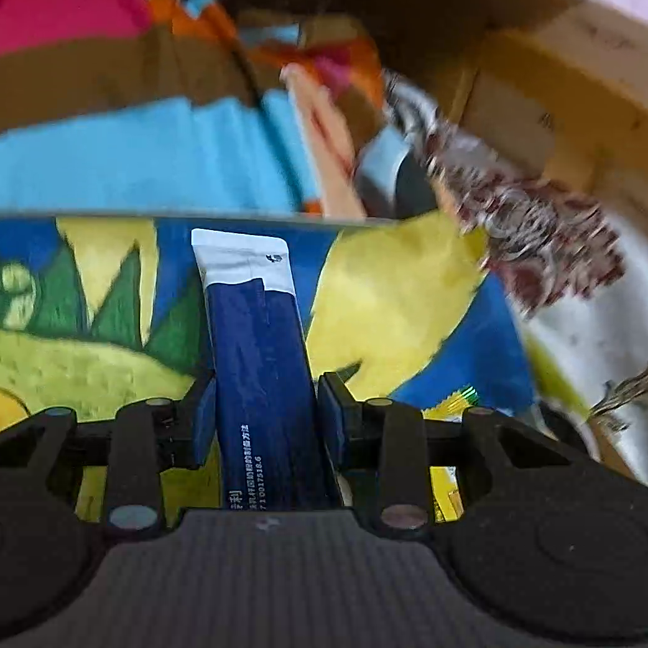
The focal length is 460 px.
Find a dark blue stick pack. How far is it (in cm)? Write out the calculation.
Location: (263, 375)
Edges: (215, 375), (308, 363)
Size in the image = √((308 − 215)² + (375 − 363)²) = 94 px
Physical size ≈ 3.1 cm
Depth = focal length × physical size ÷ size in the image = 460 × 3.1 ÷ 94 = 15.2 cm
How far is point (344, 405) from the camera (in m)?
0.11
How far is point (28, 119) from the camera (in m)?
0.24
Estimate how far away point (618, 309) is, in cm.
22.1
